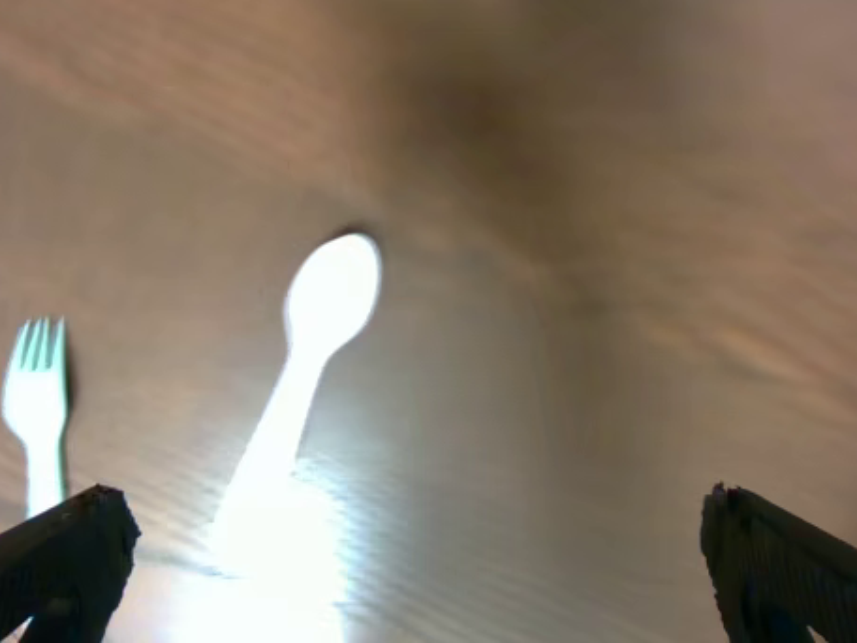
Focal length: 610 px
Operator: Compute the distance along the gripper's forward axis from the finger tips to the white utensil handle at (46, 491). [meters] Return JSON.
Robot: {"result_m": 0.146}
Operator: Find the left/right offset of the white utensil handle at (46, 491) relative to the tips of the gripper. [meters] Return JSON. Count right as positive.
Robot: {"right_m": -0.172}
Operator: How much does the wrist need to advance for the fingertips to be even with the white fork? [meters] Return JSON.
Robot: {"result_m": 0.162}
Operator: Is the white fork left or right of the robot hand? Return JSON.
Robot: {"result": "left"}
